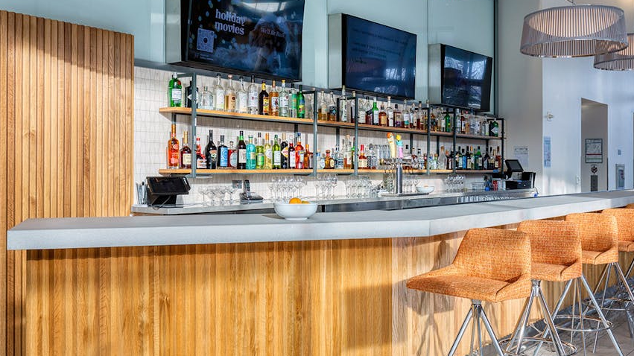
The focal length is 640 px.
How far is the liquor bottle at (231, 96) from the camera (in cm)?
535.5
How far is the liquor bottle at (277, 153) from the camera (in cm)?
568.8
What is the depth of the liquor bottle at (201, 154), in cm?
515.4
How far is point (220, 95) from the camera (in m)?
5.234
